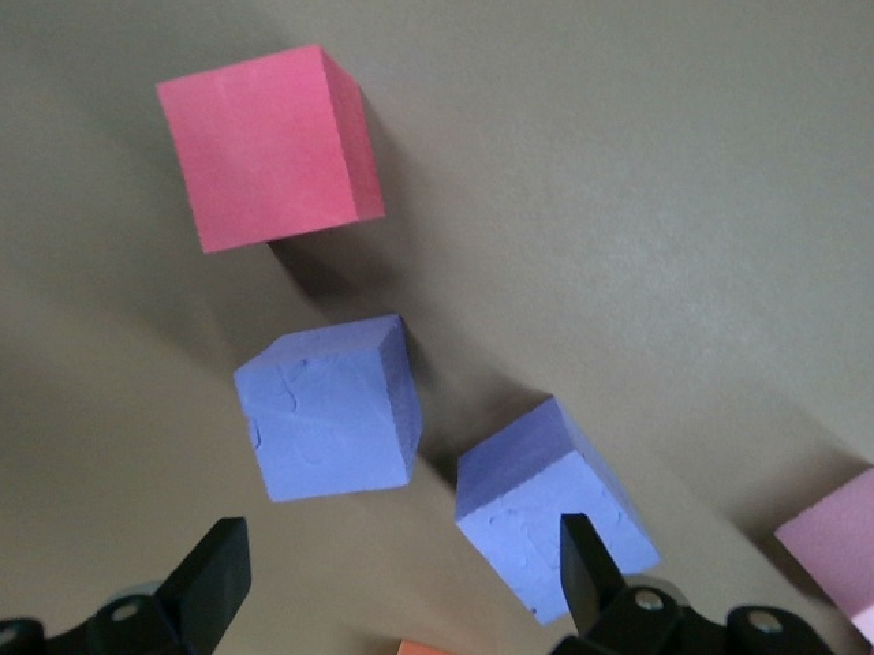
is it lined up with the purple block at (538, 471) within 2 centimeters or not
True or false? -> False
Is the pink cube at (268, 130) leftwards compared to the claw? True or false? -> True
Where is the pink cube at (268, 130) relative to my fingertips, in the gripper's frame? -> 4.8 centimeters left, then 12.5 centimeters up, then 3.1 centimeters forward
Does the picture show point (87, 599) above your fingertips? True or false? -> False
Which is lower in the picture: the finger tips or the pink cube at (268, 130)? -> The finger tips
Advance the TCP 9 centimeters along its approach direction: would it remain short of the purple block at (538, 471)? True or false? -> False
